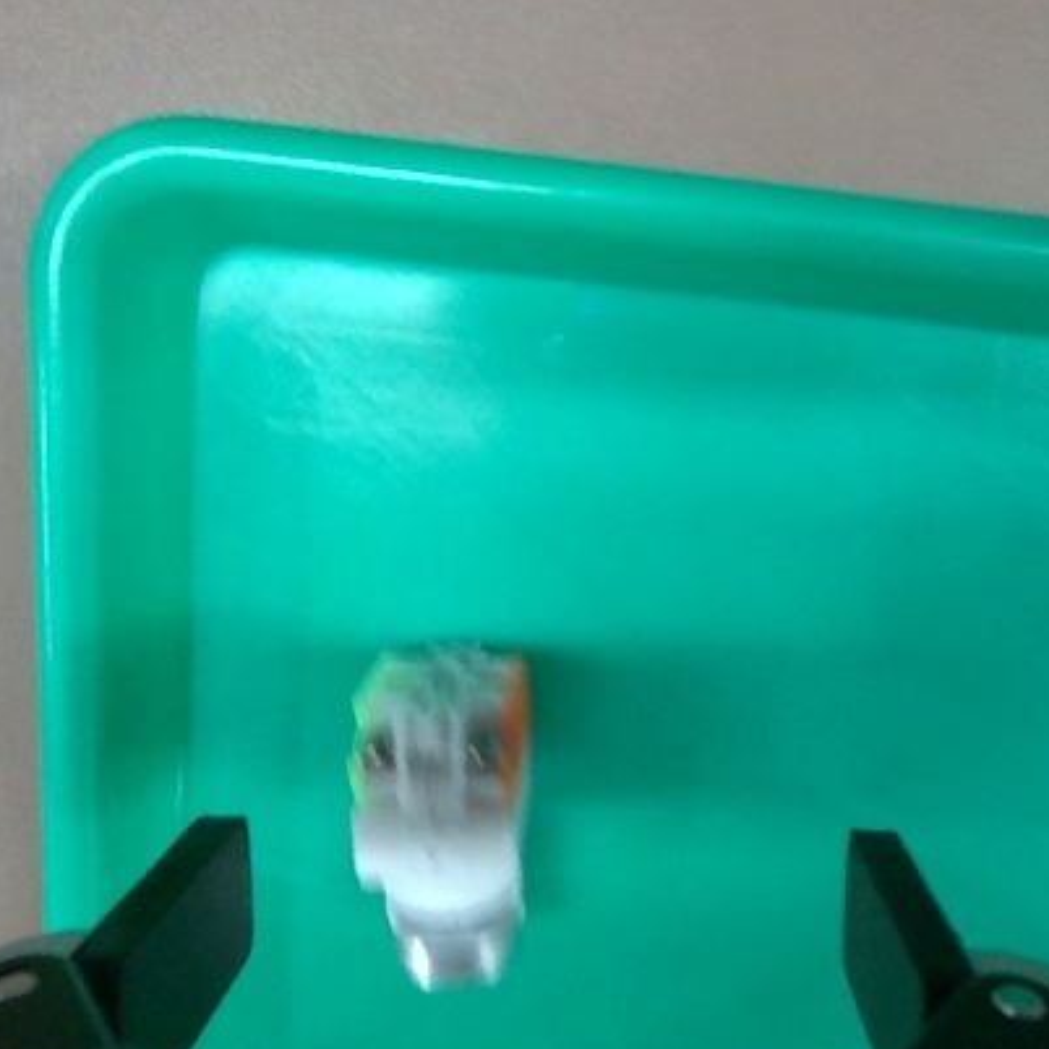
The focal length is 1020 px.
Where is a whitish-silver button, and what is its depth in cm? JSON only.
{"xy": [444, 810], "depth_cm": 18.5}
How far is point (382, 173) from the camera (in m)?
0.170
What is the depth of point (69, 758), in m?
0.197
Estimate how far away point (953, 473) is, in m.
0.207
